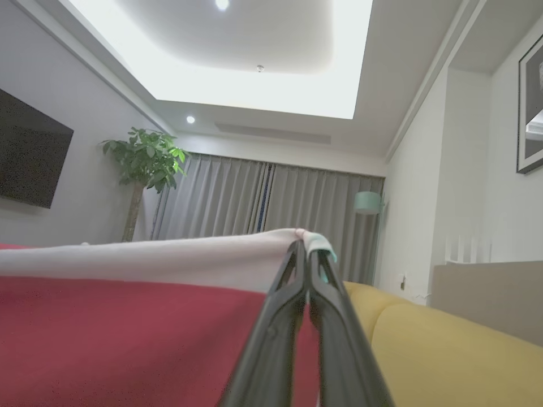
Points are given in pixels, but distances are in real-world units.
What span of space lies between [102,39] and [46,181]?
130.5 cm

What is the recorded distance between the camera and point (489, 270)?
911mm

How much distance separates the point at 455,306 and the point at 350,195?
8.565 ft

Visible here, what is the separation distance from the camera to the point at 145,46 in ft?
8.827

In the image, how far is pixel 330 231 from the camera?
3.541 m

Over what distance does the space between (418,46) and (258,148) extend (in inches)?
95.01

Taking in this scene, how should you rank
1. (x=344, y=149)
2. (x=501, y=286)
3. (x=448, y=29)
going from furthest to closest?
(x=344, y=149) → (x=448, y=29) → (x=501, y=286)

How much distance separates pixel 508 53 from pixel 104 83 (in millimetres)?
3403

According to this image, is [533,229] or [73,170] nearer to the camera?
[533,229]

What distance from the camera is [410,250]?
1.910m

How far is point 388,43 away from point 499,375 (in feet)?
7.262

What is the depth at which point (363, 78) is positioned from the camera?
7.861ft

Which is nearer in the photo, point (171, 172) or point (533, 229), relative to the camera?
point (533, 229)

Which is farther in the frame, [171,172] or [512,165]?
[171,172]

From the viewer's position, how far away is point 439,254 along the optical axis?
57.18 inches

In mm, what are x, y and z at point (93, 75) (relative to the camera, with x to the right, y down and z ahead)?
(-1680, -1209, 2895)

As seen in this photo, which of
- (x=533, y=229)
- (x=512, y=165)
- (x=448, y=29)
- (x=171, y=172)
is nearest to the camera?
(x=533, y=229)

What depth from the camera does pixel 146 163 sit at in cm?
318.7

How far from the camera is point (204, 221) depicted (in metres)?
3.909

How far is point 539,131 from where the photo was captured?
1.079 m

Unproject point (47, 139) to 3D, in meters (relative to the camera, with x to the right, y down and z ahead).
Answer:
(-1.787, -0.510, 2.445)

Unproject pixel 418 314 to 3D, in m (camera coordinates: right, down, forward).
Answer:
(0.515, 0.389, 0.900)

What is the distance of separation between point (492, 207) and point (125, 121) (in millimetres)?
3566
